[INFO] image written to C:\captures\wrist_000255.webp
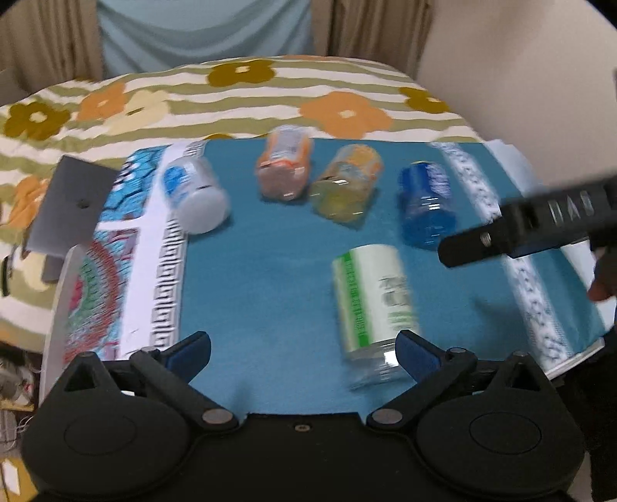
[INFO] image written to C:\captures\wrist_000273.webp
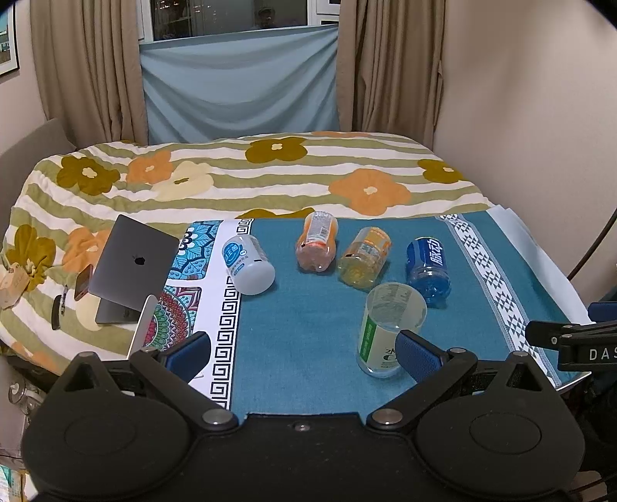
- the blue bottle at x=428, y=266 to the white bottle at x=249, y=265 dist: 24 cm.
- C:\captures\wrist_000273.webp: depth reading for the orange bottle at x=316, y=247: 40 cm.
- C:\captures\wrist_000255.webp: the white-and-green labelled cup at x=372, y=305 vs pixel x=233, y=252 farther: Pixel x=233, y=252.
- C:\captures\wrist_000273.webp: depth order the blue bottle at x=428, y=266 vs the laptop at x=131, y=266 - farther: The laptop.
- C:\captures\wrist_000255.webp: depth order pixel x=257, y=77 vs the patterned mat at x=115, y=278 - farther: Pixel x=257, y=77.
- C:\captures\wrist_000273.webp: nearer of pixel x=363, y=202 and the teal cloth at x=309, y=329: The teal cloth at x=309, y=329.
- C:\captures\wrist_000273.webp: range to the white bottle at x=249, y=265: 37 cm.
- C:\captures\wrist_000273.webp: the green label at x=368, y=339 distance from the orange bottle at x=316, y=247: 17 cm.
